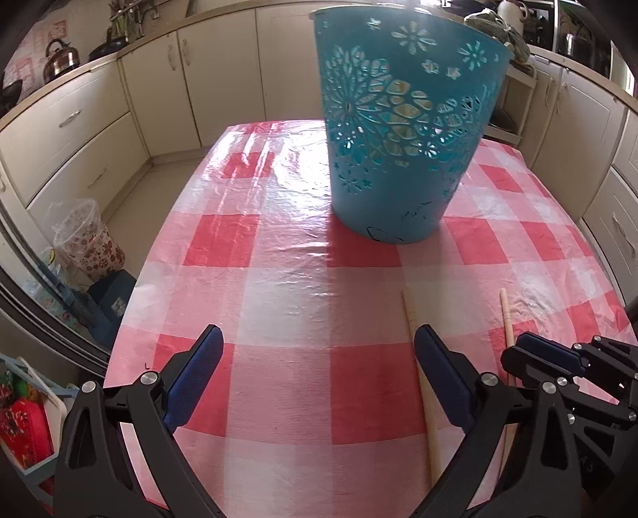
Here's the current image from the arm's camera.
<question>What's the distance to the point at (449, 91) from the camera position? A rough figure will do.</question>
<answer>83 millimetres</answer>
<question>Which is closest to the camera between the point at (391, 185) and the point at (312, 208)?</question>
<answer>the point at (391, 185)</answer>
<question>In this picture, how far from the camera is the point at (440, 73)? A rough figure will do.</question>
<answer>76 millimetres</answer>
